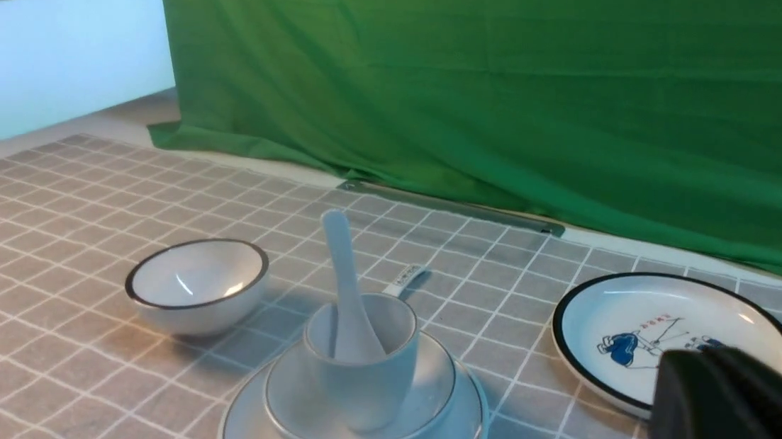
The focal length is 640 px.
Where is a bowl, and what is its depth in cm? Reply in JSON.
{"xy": [196, 283], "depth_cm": 57.2}
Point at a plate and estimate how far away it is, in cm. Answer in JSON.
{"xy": [632, 315], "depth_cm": 56.7}
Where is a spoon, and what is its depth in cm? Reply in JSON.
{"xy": [357, 347], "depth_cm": 42.5}
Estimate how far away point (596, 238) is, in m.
0.703
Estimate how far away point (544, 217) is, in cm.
74.3
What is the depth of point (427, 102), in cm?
76.5
